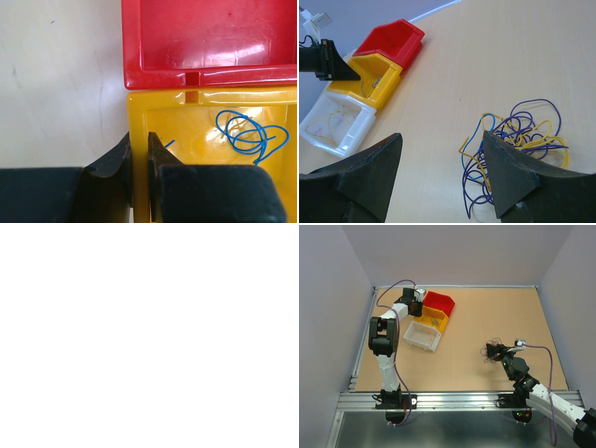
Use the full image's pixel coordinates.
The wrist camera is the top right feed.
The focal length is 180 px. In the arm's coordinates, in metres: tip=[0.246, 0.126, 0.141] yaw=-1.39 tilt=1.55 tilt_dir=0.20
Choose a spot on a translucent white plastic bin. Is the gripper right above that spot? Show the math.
Translucent white plastic bin: at (360, 127)
Going straight down, the gripper lands at: (492, 179)
Offset right in the image ≈ -0.256 m
Offset up in the image ≈ 0.139 m
Image right, in the arm's axes = (cos(yaw), sin(yaw)) = (cos(-1.39), sin(-1.39)) = (0.180, -0.984)
Image up, in the arm's axes = (-sin(yaw), cos(yaw)) = (0.984, 0.180)
Move = offset right * image right + offset up * image up = -0.256 * (0.180, -0.984) + 0.139 * (0.984, 0.180) = (0.091, 0.277) m
New position = tip + move = (0.246, 0.126) + (0.091, 0.277) = (0.337, 0.403) m
Length of the move = sqrt(0.091^2 + 0.277^2) = 0.292 m
Lined up (within 0.02 m)? 0.292 >= 0.02, so no
